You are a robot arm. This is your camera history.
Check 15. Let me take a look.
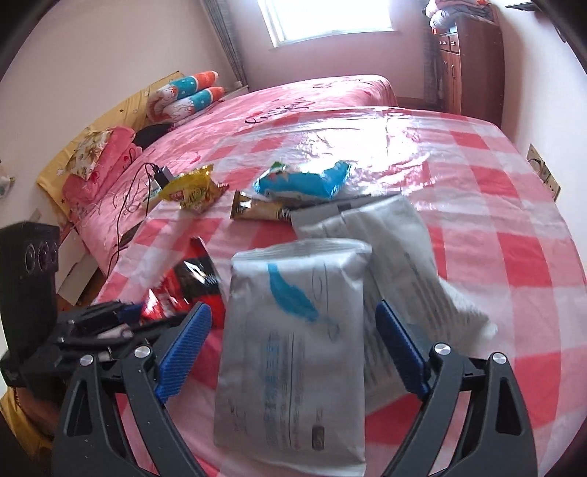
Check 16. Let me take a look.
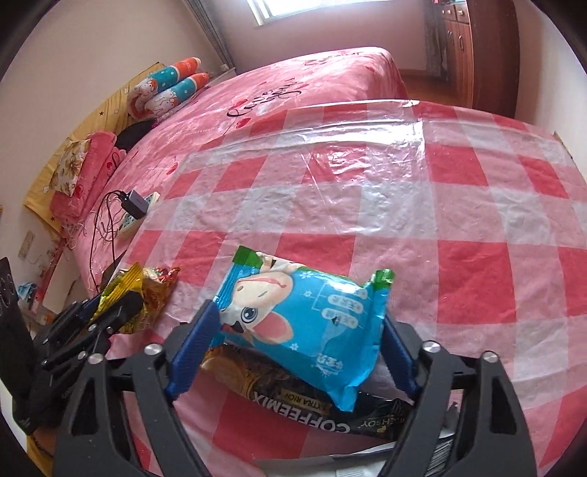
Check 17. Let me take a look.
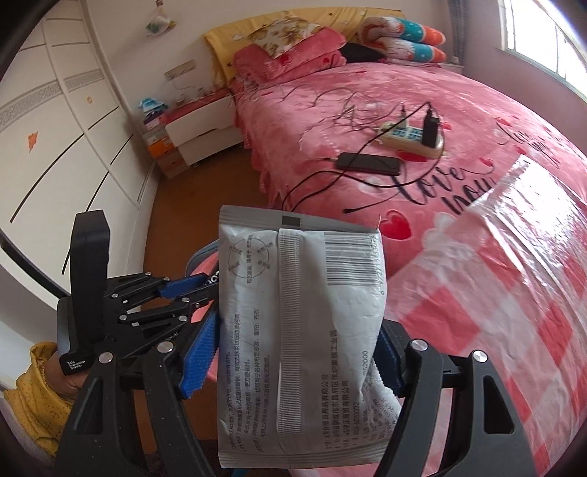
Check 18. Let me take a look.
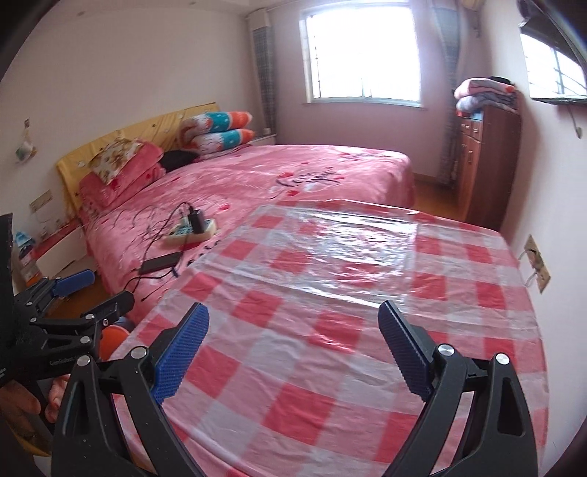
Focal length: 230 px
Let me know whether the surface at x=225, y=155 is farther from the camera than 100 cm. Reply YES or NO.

YES

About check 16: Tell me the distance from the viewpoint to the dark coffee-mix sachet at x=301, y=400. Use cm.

9.4 cm

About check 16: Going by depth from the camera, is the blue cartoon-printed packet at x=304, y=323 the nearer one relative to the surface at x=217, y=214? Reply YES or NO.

YES

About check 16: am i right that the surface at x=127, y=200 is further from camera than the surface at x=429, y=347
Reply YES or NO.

YES

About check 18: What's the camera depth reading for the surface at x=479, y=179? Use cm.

106.3 cm

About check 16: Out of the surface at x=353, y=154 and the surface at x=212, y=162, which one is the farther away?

The surface at x=212, y=162

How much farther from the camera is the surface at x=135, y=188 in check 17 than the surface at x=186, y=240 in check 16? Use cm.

109.0 cm

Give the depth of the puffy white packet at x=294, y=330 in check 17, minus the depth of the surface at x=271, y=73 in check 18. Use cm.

-226.2 cm

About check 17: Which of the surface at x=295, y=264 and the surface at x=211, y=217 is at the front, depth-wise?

The surface at x=295, y=264

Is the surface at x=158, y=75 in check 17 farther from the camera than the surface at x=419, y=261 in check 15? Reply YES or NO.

YES

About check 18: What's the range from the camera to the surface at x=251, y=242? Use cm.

44.1 cm

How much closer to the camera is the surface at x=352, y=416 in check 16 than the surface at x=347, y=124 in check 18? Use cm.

230.0 cm

